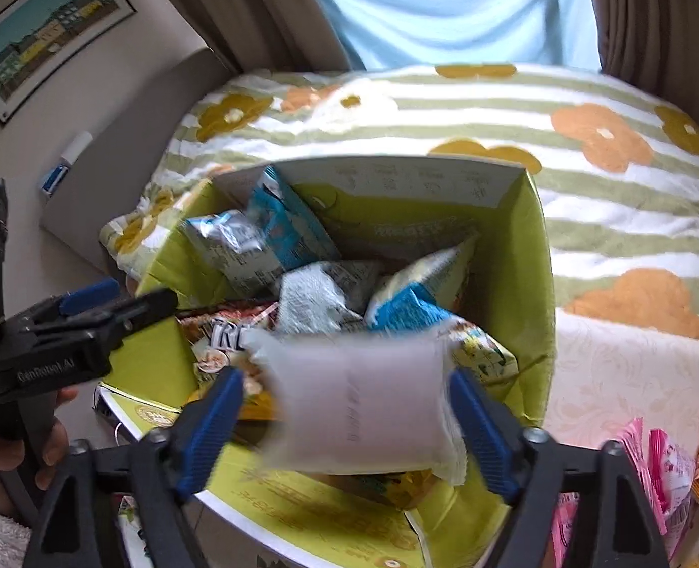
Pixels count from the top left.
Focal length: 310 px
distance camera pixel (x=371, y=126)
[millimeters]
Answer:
751
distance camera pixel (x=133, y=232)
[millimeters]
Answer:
760
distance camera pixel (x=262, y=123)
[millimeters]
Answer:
895
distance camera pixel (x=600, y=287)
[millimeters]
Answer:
351
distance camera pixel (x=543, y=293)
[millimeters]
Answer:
131
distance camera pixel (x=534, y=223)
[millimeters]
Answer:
148
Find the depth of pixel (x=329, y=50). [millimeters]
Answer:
1083
